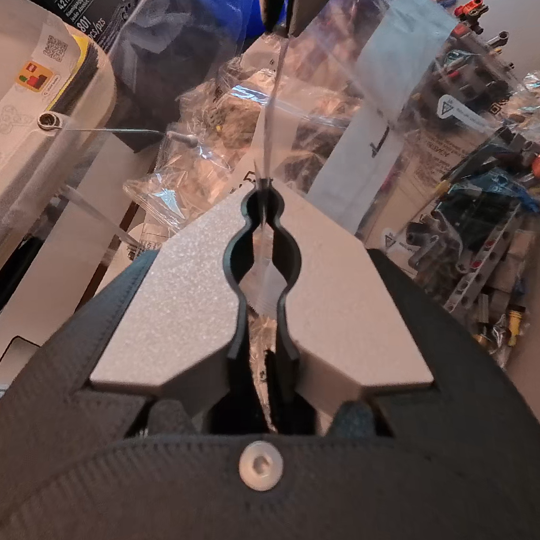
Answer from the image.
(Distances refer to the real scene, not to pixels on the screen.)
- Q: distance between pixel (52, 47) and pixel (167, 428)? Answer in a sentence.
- Measured in 3D, the distance from pixel (52, 47) to pixel (167, 428) is 24.6 centimetres.
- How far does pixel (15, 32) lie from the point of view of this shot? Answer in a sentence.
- Pixel (15, 32) lies at roughly 19.7 centimetres from the camera.
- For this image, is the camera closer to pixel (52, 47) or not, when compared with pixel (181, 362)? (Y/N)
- N
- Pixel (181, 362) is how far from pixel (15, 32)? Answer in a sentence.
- Taking depth into account, pixel (15, 32) and pixel (181, 362) are 25.0 centimetres apart.
